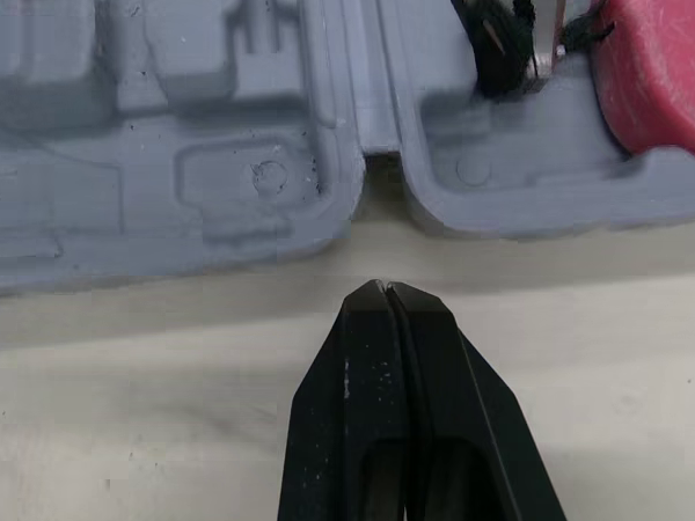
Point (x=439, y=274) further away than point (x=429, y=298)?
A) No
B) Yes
B)

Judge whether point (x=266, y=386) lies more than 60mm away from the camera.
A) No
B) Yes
B)

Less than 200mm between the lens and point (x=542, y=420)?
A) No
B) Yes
B)

